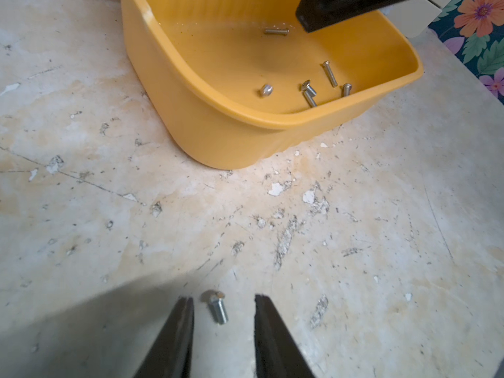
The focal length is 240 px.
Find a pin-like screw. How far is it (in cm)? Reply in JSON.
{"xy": [327, 68], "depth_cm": 27.1}
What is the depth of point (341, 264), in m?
0.17
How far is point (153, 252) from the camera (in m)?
0.13
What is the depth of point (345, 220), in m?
0.19
